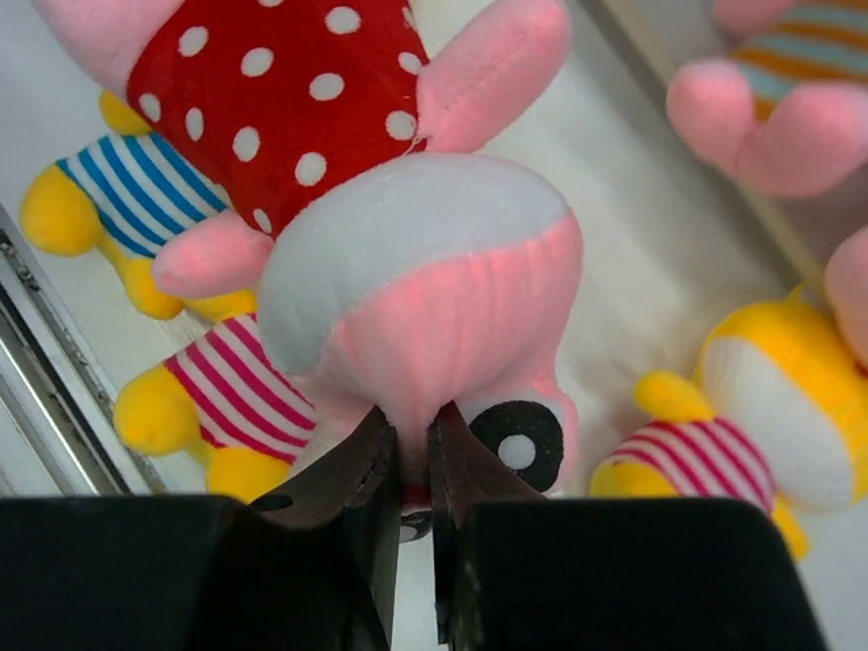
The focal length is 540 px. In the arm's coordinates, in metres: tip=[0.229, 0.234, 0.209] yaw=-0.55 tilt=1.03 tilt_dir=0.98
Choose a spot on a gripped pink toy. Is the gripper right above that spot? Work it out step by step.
Gripped pink toy: at (285, 98)
Going straight down, the gripper lands at: (407, 406)
Error right in the picture ≈ -0.034 m
Error up in the picture ≈ 0.074 m
Picture right, in the arm's axes = (cos(yaw), sin(yaw)) = (cos(-0.55), sin(-0.55)) = (0.853, -0.523)
Picture up, in the arm's axes = (-sin(yaw), cos(yaw)) = (0.523, 0.853)
Move = error right × picture right + error up × picture up = -0.034 × (0.853, -0.523) + 0.074 × (0.523, 0.853) = (0.010, 0.081) m
Goal = tip + move = (0.229, 0.234) + (0.010, 0.081) = (0.239, 0.315) m
Length of the move = √(0.010² + 0.081²) = 0.082 m
Lined up (within 0.02 m)? 0.082 ≥ 0.02, so no
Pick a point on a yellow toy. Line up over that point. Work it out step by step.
Yellow toy: at (766, 427)
Going straight down, the gripper lands at: (407, 406)
Error right in the picture ≈ 0.181 m
Error up in the picture ≈ -0.014 m
Picture right, in the arm's axes = (cos(yaw), sin(yaw)) = (cos(-0.55), sin(-0.55)) = (0.853, -0.523)
Picture up, in the arm's axes = (-sin(yaw), cos(yaw)) = (0.523, 0.853)
Move = error right × picture right + error up × picture up = 0.181 × (0.853, -0.523) + (-0.014) × (0.523, 0.853) = (0.147, -0.107) m
Goal = tip + move = (0.229, 0.234) + (0.147, -0.107) = (0.376, 0.127) m
Length of the move = √(0.147² + (-0.107)²) = 0.182 m
Lined up before the move (within 0.02 m)? 0.182 ≥ 0.02, so no
